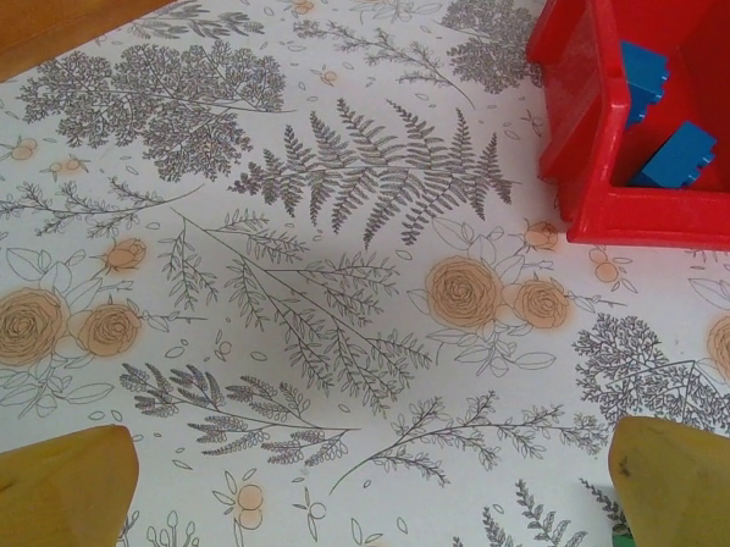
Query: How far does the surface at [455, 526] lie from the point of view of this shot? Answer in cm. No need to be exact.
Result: Roughly 20 centimeters
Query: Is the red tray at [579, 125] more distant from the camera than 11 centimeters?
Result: Yes
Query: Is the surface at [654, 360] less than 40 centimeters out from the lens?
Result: Yes
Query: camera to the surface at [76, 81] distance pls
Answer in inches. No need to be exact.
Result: Roughly 11 inches
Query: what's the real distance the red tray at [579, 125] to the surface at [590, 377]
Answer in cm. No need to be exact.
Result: Roughly 12 centimeters
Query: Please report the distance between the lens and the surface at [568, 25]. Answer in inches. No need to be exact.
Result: Roughly 11 inches
